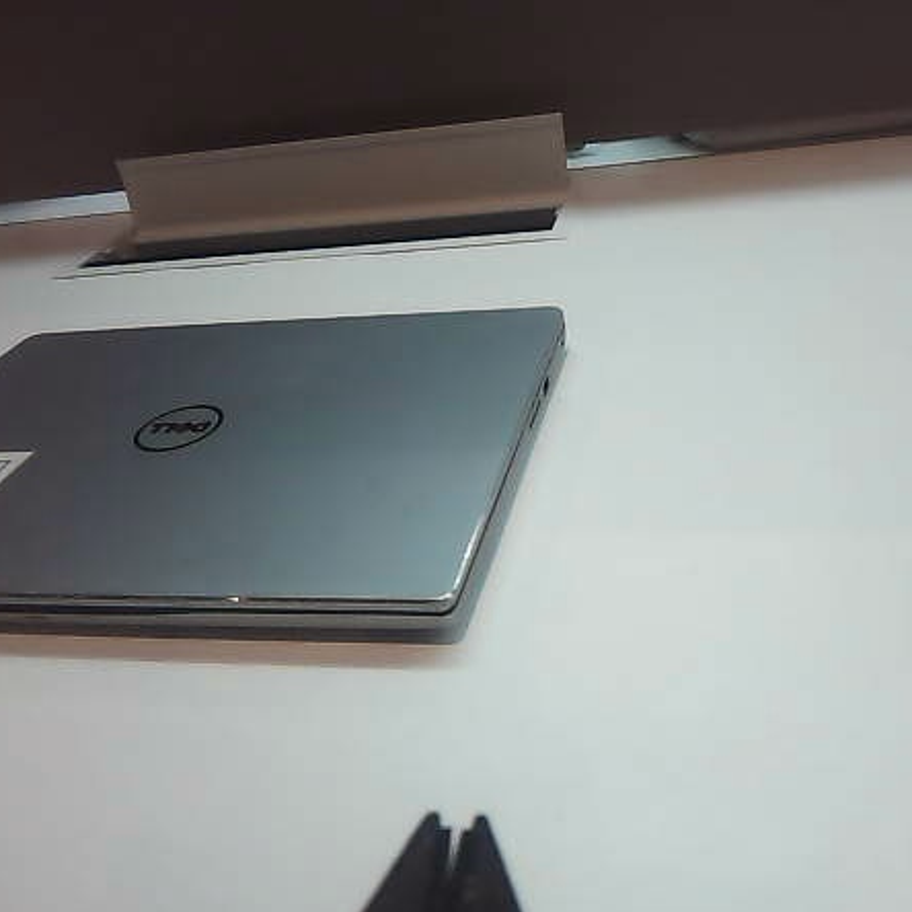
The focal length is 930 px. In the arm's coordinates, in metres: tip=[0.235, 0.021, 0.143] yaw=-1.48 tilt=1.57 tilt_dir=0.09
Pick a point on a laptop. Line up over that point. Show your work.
Laptop: at (302, 477)
Spot straight below the gripper: below the picture
Gap right in the picture ≈ -0.107 m
Gap up in the picture ≈ 0.261 m
Picture right, in the arm's axes = (cos(yaw), sin(yaw)) = (cos(-1.48), sin(-1.48)) = (0.091, -0.996)
Picture up, in the arm's axes = (-sin(yaw), cos(yaw)) = (0.996, 0.091)
Move = gap right × picture right + gap up × picture up = -0.107 × (0.091, -0.996) + 0.261 × (0.996, 0.091) = (0.250, 0.130) m
Target = tip + move = (0.235, 0.021) + (0.250, 0.130) = (0.485, 0.151) m
Distance to move = √(0.250² + 0.130²) = 0.282 m
Already lined up (within 0.02 m)? 0.282 ≥ 0.02, so no
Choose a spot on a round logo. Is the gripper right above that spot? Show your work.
Round logo: at (175, 430)
Spot straight below the gripper: below the picture
Gap right in the picture ≈ -0.178 m
Gap up in the picture ≈ 0.312 m
Picture right, in the arm's axes = (cos(yaw), sin(yaw)) = (cos(-1.48), sin(-1.48)) = (0.091, -0.996)
Picture up, in the arm's axes = (-sin(yaw), cos(yaw)) = (0.996, 0.091)
Move = gap right × picture right + gap up × picture up = -0.178 × (0.091, -0.996) + 0.312 × (0.996, 0.091) = (0.295, 0.206) m
Target = tip + move = (0.235, 0.021) + (0.295, 0.206) = (0.530, 0.227) m
Distance to move = √(0.295² + 0.206²) = 0.360 m
Lined up (within 0.02 m)? 0.360 ≥ 0.02, so no
